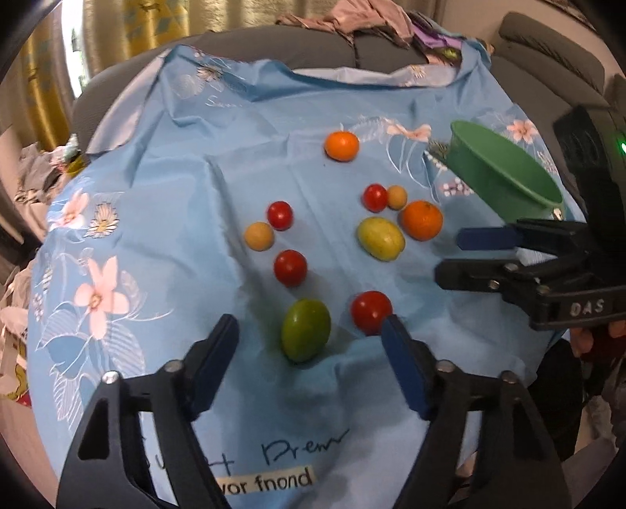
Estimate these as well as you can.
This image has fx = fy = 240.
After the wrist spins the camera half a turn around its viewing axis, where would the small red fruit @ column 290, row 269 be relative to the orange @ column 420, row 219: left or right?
Right.
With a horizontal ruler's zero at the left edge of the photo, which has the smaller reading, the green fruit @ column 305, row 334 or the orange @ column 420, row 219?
The green fruit.
